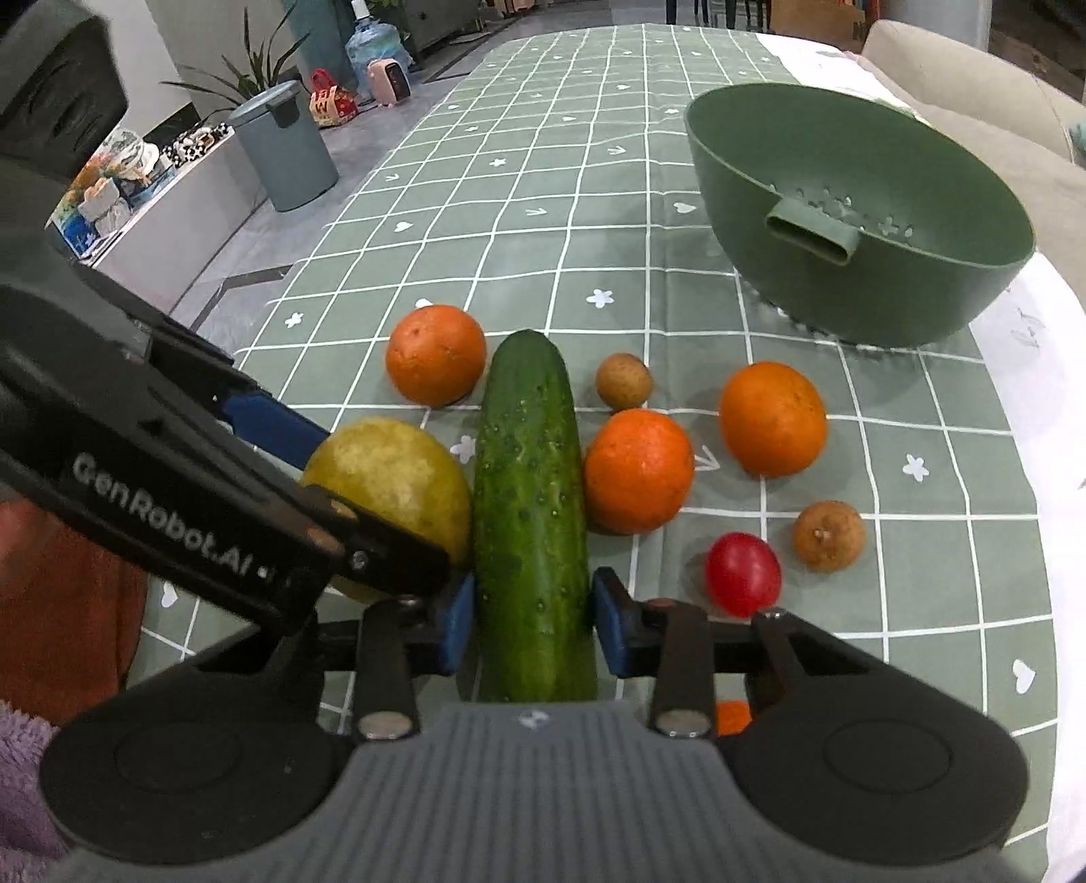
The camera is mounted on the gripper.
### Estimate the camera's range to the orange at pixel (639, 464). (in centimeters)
15.8 centimeters

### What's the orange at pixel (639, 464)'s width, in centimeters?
3.6 centimeters

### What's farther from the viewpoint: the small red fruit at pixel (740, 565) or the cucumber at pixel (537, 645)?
the small red fruit

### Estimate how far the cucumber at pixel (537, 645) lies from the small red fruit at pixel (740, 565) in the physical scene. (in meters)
0.072 meters

